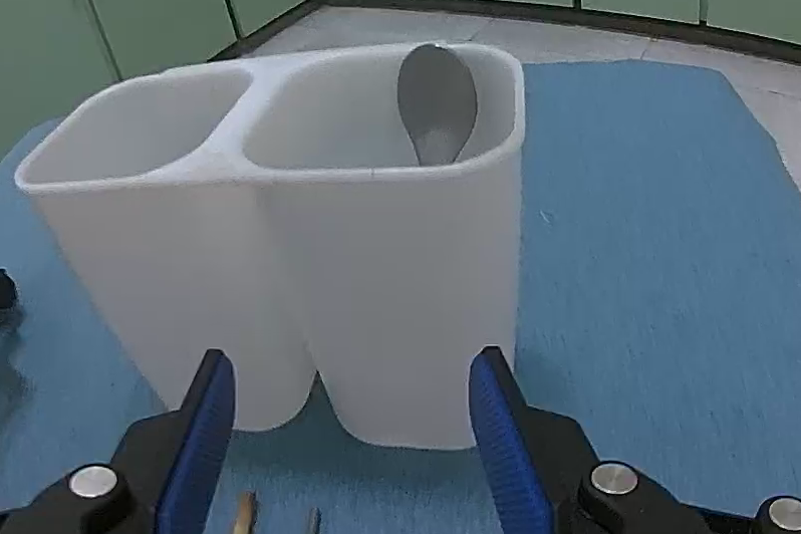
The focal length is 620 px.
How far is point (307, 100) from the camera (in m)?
0.19
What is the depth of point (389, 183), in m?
0.13
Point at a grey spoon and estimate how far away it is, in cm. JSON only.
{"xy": [438, 118], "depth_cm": 18.5}
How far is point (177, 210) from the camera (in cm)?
15.6
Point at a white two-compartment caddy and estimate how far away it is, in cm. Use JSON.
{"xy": [382, 284], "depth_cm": 15.3}
